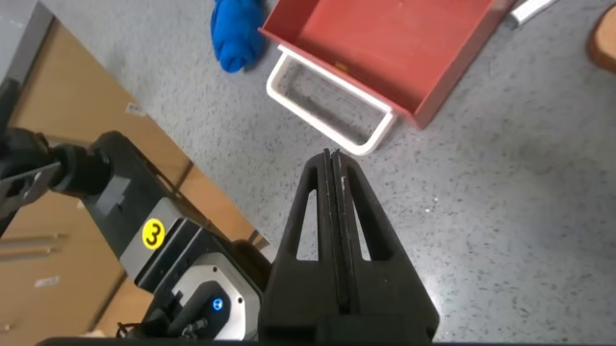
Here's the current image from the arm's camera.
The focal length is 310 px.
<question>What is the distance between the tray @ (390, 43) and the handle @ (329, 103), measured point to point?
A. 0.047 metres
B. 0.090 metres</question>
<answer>B</answer>
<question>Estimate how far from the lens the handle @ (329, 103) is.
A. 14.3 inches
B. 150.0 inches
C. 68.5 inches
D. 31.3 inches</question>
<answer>A</answer>
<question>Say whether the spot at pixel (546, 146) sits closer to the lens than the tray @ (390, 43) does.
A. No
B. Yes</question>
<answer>B</answer>
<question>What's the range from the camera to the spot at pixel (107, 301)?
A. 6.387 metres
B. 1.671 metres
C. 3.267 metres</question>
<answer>B</answer>
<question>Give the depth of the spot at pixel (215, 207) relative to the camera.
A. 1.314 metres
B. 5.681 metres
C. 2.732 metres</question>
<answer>A</answer>
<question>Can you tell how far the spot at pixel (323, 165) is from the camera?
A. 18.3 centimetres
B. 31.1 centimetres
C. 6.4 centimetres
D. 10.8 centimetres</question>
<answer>D</answer>
